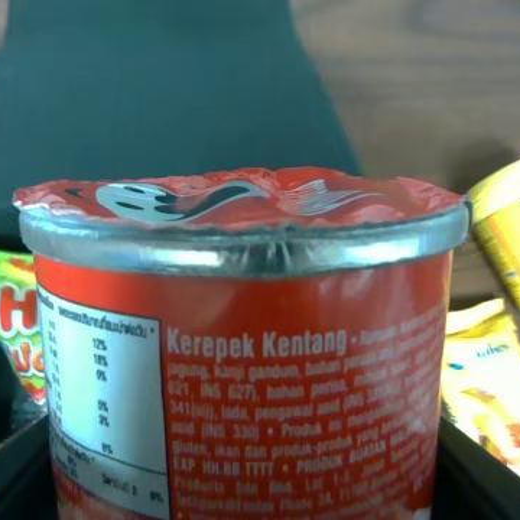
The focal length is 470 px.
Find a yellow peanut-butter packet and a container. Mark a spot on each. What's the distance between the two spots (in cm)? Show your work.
Yellow peanut-butter packet: at (496, 406), depth ≈ 24.4 cm
Container: at (246, 283), depth ≈ 5.2 cm
Difference in the image plane ≈ 15.2 cm
Depth difference = 24.4 − 5.2 = 19.2 cm
Straight-line distance = √(difference in the image plane² + depth difference²) = √(15.2² + 19.2²) = 24.5 cm
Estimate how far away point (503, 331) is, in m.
0.262
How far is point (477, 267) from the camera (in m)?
0.291
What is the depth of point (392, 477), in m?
0.064
